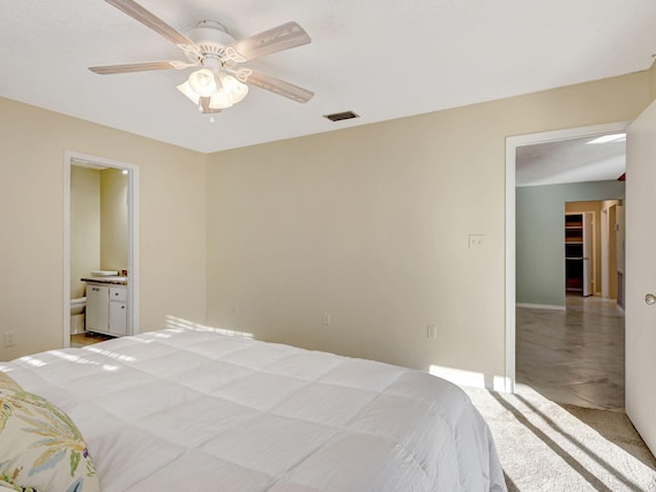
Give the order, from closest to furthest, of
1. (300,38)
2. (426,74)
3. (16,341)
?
1. (300,38)
2. (426,74)
3. (16,341)

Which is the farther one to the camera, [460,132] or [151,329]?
[151,329]

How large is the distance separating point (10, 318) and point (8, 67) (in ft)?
6.79

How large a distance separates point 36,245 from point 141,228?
3.50ft

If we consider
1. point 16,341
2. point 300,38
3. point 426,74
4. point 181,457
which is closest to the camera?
point 181,457

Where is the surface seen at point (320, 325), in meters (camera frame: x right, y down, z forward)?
(-0.09, 0.89, 4.16)

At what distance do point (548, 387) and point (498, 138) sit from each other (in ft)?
7.28

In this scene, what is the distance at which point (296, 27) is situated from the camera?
169 cm

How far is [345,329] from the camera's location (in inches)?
157

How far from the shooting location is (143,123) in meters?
3.86

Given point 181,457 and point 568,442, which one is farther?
point 568,442

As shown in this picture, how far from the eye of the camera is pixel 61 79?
2836 millimetres

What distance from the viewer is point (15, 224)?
10.8 ft

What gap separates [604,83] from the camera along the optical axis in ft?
9.37

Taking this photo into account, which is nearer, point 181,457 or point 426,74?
point 181,457

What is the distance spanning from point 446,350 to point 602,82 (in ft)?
8.27

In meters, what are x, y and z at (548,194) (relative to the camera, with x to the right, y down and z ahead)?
(4.53, -1.06, 7.61)

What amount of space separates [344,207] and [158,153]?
2.40 meters

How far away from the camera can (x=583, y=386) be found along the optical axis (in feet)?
10.7

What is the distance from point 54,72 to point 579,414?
4.60 meters

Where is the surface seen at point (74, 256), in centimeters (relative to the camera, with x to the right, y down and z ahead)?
(-375, 16, 547)

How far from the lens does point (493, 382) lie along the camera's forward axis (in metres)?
3.20

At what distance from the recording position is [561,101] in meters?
3.00
